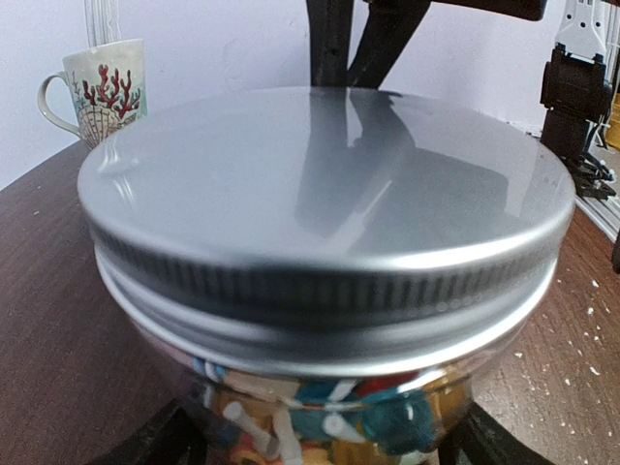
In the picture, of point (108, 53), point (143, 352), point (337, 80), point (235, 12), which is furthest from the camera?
point (235, 12)

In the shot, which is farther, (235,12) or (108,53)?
(235,12)

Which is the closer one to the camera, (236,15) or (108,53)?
(108,53)

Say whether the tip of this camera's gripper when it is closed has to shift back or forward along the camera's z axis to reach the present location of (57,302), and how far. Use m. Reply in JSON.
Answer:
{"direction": "forward", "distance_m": 0.057}

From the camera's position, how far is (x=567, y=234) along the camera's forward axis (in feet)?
0.695

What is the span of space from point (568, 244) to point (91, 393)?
312 millimetres

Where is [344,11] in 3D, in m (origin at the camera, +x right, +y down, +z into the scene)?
(0.008, -0.069, 0.081)

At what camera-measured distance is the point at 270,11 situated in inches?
17.69

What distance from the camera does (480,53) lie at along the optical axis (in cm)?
46.8

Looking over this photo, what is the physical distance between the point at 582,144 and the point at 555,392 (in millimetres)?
352

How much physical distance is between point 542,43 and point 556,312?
0.583m

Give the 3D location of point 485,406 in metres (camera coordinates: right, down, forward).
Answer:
(0.067, 0.066, 0.108)

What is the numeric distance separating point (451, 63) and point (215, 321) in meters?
0.605

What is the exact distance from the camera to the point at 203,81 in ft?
1.717

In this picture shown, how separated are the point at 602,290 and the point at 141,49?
18.07 inches

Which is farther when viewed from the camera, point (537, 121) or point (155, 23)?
point (537, 121)

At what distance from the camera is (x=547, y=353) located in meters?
0.126

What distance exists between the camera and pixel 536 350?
0.129 meters

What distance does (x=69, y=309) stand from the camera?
0.481 feet

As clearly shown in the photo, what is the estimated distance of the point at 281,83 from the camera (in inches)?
20.71

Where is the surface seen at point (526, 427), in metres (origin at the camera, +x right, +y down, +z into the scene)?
(0.083, 0.074, 0.097)

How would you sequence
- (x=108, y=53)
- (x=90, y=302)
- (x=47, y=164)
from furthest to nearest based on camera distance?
(x=47, y=164), (x=108, y=53), (x=90, y=302)

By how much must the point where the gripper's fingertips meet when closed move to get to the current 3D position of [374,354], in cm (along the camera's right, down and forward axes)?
(0.6, -3.8, -5.2)

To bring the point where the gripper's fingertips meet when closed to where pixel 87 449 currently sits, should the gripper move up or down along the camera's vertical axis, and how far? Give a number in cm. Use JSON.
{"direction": "down", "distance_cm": 2.8}

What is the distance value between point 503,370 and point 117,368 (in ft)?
0.567

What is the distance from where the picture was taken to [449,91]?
1.688 feet

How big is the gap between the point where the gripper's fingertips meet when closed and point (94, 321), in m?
0.130
